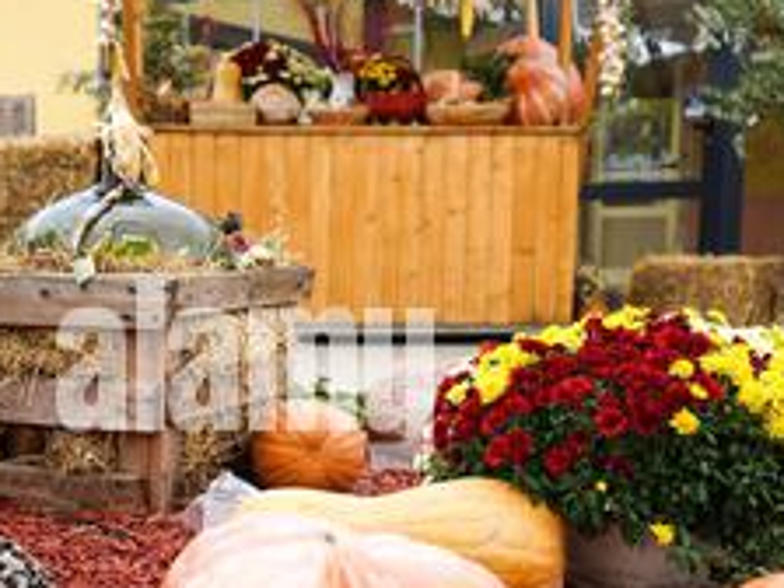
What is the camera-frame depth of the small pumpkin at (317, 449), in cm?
420.3
